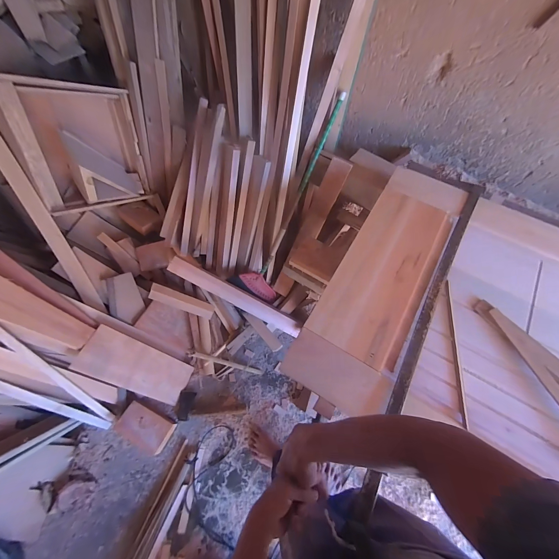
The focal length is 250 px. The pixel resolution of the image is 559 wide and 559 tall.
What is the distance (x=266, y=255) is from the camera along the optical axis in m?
1.224

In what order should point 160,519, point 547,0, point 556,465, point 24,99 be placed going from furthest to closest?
1. point 160,519
2. point 24,99
3. point 547,0
4. point 556,465

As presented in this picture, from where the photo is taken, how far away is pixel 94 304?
1115 mm

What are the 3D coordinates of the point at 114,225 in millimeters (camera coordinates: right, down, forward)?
(-886, -289, 1339)

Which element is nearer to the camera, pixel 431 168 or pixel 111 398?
pixel 431 168

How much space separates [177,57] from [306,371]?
1237 mm

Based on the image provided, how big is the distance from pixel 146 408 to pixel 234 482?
488 mm

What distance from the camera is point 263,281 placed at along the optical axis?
1.227 meters

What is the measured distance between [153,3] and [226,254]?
917 mm

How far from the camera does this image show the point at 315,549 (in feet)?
1.483

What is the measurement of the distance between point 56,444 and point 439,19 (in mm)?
1962

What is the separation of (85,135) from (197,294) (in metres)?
0.876

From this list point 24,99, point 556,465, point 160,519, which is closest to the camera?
point 556,465

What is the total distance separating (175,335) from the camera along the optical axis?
1212mm

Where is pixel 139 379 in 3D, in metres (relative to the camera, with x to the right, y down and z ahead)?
(-0.619, 0.442, 1.101)

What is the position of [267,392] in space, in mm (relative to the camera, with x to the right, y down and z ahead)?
(-56, 544, 1201)

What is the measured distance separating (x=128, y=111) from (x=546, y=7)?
1418 mm

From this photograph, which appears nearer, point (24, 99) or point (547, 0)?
point (547, 0)

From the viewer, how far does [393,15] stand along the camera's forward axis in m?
0.741

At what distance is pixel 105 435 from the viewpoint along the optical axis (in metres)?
1.093

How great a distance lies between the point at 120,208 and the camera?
4.349ft

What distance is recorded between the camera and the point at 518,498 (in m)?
0.204
